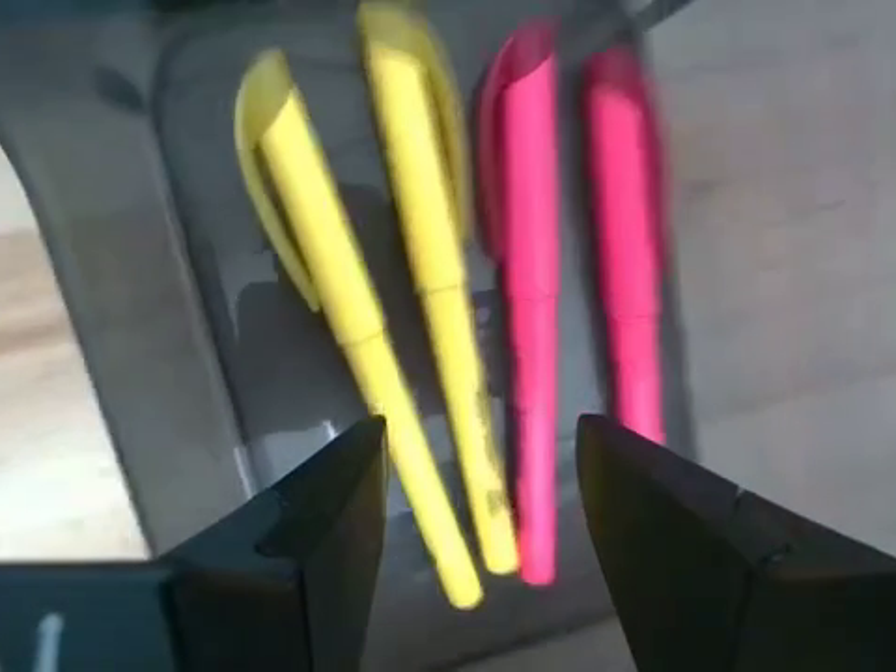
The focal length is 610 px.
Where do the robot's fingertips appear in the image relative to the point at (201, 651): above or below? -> The robot's fingertips appear above the point at (201, 651) in the image.
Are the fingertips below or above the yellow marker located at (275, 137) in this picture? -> The fingertips appear below the yellow marker located at (275, 137) in the picture.
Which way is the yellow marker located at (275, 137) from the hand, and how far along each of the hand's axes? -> The yellow marker located at (275, 137) is 4.2cm to the left, 5.3cm up and 3.1cm forward.
